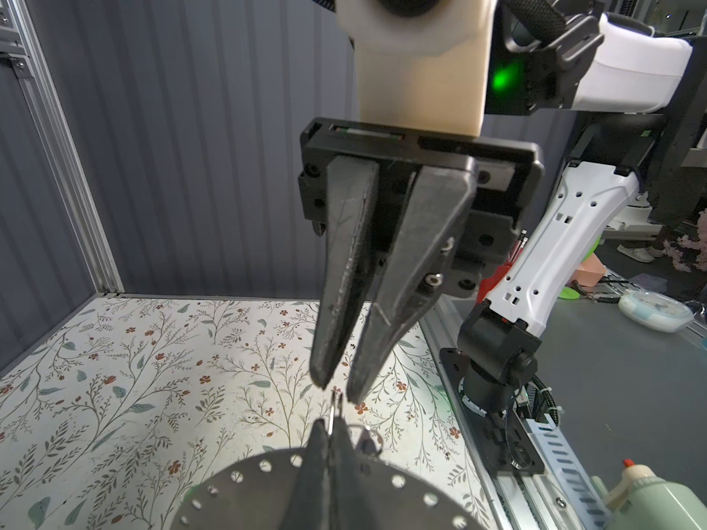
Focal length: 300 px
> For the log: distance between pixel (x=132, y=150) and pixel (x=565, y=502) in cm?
85.3 cm
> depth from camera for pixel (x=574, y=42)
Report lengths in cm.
18.6 cm
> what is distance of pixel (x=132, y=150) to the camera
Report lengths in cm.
56.1 cm
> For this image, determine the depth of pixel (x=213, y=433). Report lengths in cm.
38.6 cm
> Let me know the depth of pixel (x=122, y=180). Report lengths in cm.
58.5 cm
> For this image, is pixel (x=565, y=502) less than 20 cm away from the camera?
No
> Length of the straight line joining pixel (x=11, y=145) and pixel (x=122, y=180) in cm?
16.3 cm
